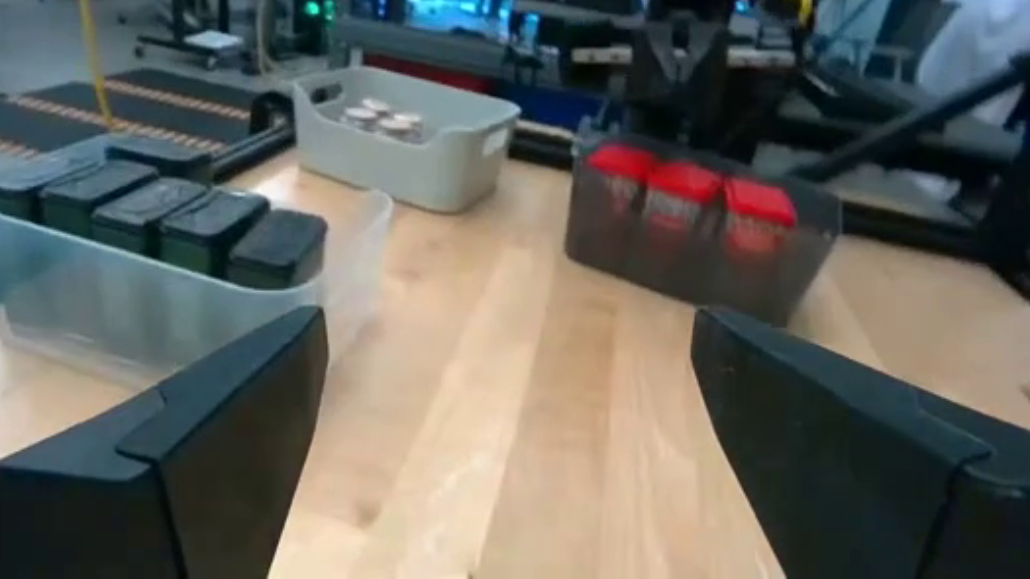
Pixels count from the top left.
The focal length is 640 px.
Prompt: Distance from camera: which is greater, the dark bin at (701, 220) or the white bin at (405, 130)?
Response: the white bin

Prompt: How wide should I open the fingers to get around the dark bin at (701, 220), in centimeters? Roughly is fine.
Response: approx. 18cm

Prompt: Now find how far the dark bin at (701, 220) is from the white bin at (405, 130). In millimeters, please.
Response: approx. 265mm

